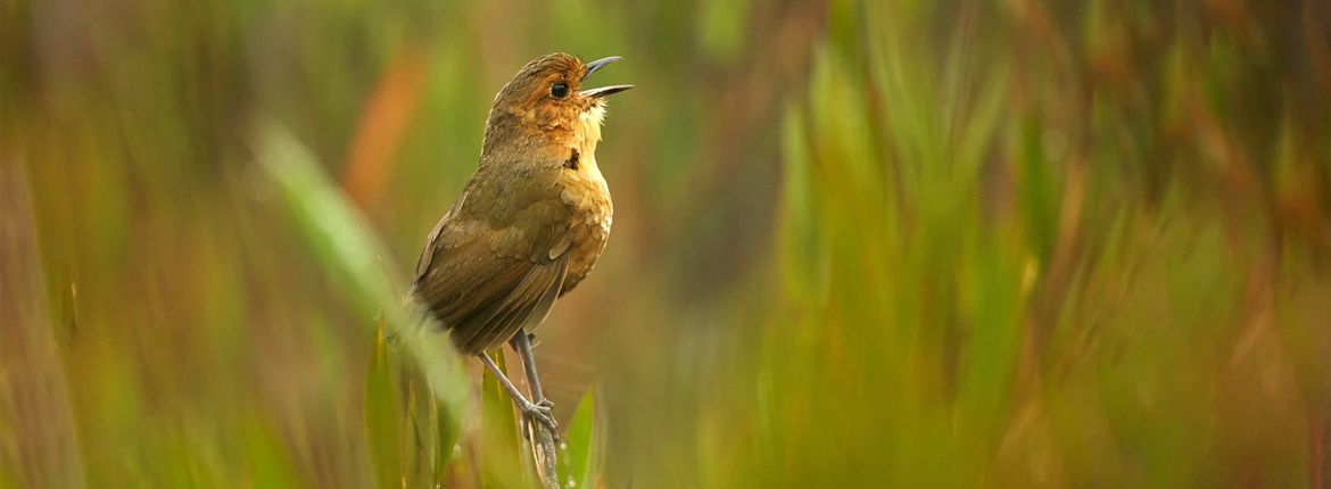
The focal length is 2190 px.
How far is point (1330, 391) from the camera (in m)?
0.667
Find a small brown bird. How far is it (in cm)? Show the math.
Position in the image: (523, 218)
Edge pixels: (480, 359), (571, 56)
Size in pixels = sqrt((571 - 480)^2 + (359 - 56)^2) = 316 px
True size: about 13.5 cm
Distance from the camera = focal length * true size / size in pixels = 2190 * 13.5 / 316 = 93.6 cm
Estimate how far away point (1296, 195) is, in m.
0.682
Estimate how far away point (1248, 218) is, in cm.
67.4
